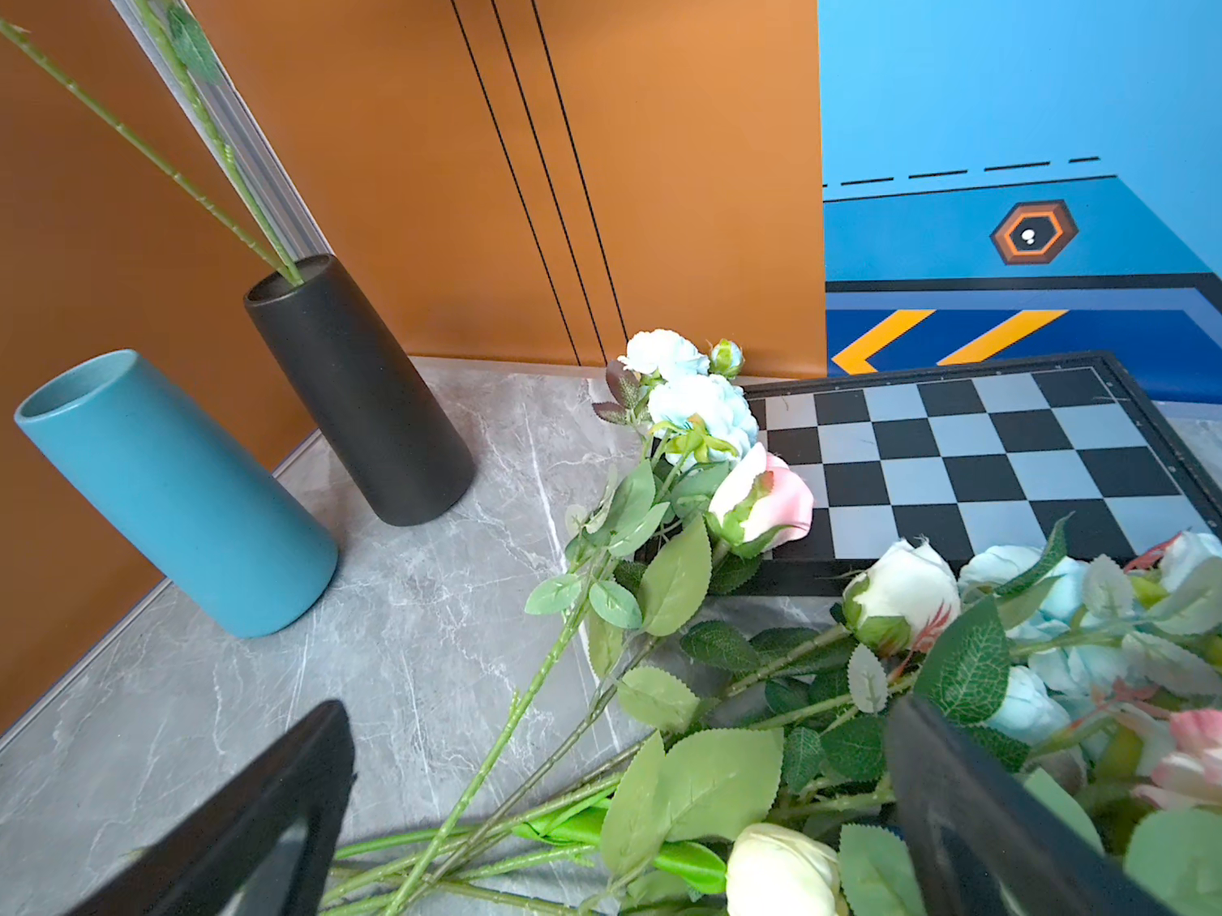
Which is physically smaller: the teal vase at (152, 461), or the pink rose at (762, 498)? Format: JSON
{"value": "pink rose"}

Someone wants to drag the teal vase at (152, 461) to the pink rose at (762, 498). Do they drag it right or left in the picture? Format: JSON
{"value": "right"}

Imagine someone sliding the teal vase at (152, 461) over to the black vase at (400, 447). Right or left, in the image? Format: JSON
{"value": "right"}

